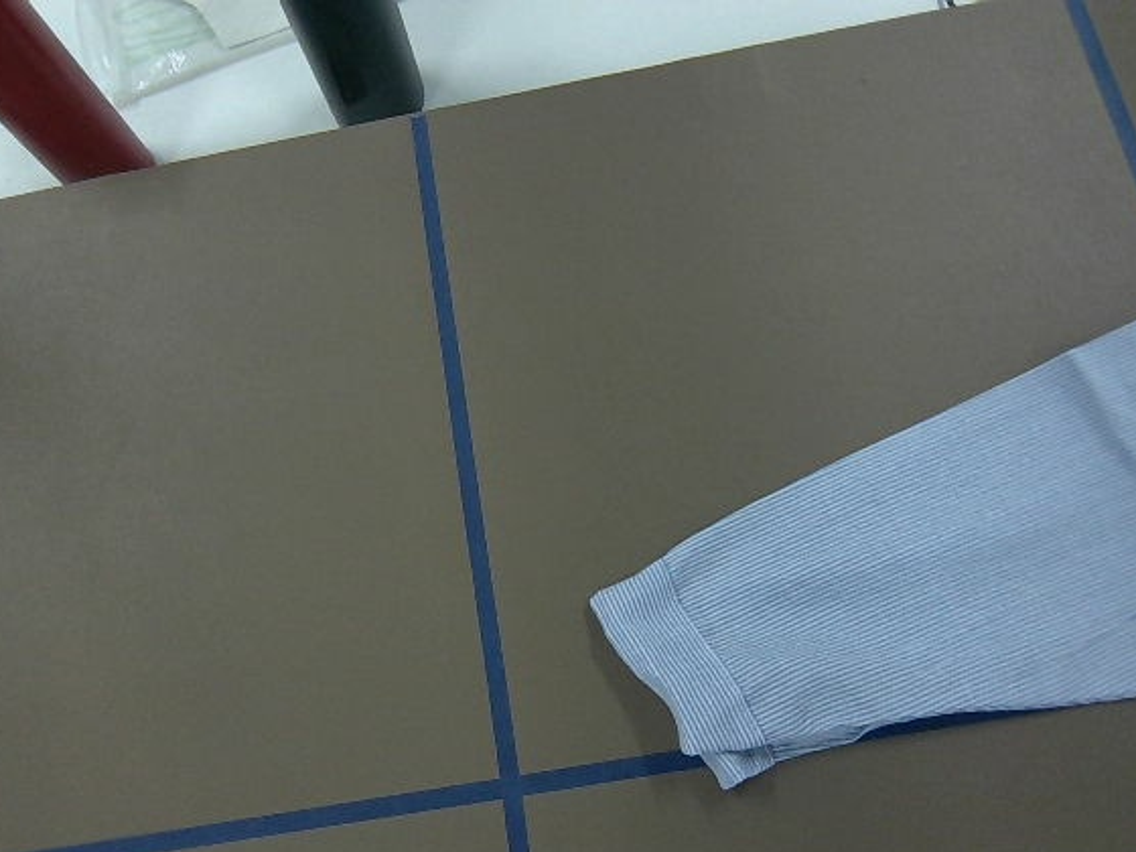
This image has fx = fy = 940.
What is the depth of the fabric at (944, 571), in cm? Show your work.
Physical size ~ 14.7 cm
Endpoints: (882, 440), (1011, 709)
Apparent size = sqrt((1011 - 882)**2 + (709 - 440)**2) = 298 px
Depth = focal length * physical size / apparent size = 940 * 14.7 / 298 = 46.4 cm
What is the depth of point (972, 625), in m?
0.470
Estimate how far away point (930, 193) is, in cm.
53.6
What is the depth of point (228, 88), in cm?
72.5
